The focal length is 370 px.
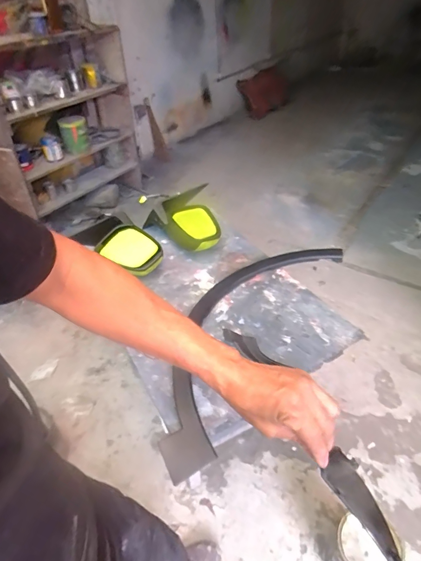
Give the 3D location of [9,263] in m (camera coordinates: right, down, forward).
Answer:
(-0.172, -0.015, 0.314)

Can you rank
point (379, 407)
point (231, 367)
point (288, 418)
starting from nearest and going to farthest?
point (288, 418), point (231, 367), point (379, 407)

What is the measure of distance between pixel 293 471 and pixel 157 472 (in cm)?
46.3

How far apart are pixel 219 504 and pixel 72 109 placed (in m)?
2.363

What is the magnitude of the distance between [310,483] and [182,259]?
0.851 metres

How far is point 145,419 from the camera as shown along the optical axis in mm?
1412

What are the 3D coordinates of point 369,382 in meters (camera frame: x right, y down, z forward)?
(0.648, 0.417, 1.497)

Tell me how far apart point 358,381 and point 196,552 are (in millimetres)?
868

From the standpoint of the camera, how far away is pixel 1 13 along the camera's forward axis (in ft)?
6.094

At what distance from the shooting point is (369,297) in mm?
1820

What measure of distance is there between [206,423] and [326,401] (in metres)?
0.440

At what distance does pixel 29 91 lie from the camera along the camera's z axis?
1.881 meters

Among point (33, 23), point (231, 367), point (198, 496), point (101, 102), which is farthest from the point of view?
point (101, 102)

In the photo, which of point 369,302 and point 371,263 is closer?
point 369,302

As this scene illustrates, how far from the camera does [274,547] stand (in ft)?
3.599

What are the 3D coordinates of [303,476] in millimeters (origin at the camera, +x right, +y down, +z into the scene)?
(311, 656, 1225)

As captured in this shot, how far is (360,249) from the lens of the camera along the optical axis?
2.148 meters

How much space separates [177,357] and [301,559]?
1.021m

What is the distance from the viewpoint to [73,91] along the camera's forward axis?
2067 millimetres

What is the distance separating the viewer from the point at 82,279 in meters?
0.405

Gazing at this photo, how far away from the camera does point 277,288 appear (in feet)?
3.544

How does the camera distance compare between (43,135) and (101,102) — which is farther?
(101,102)

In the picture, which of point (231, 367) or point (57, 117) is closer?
point (231, 367)
